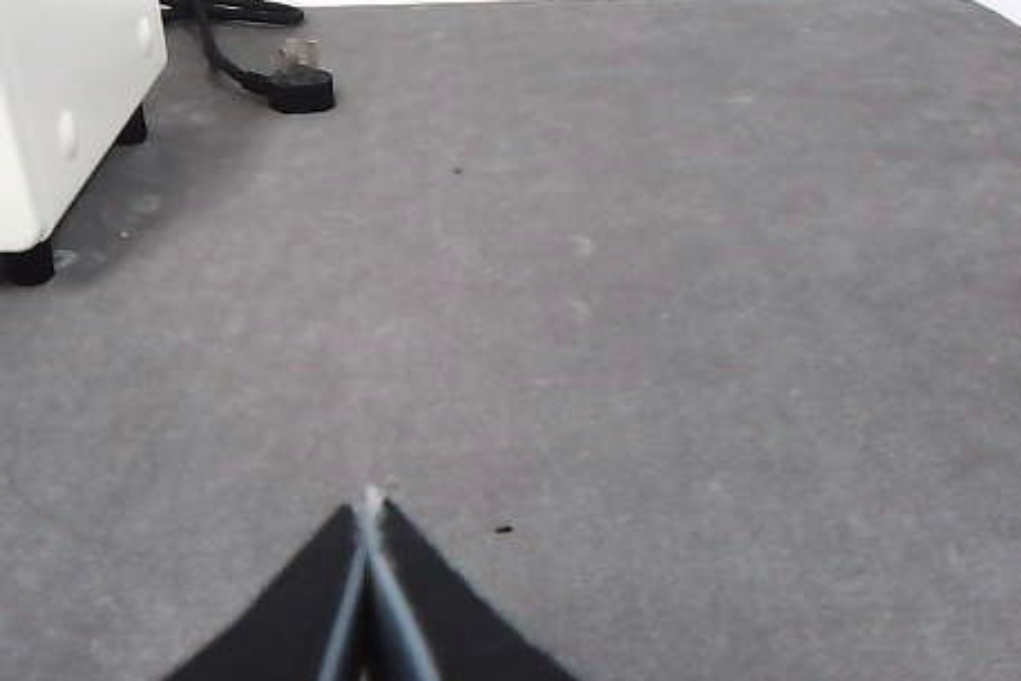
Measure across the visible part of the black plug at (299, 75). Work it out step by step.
Real span ≈ 3.6 cm
Endpoints: (269, 75), (331, 75)
Apparent span = 331 - 269 = 62 px
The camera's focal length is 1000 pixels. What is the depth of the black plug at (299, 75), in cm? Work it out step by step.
Depth = focal length × real span / apparent span = 1000 × 3.6 / 62 = 58.1 cm
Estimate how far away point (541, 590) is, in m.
0.272
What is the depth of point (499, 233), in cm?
43.9
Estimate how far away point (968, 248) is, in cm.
41.9
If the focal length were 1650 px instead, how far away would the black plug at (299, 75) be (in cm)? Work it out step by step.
Depth = focal length × real span / apparent span = 1650 × 3.6 / 62 = 95.8 cm
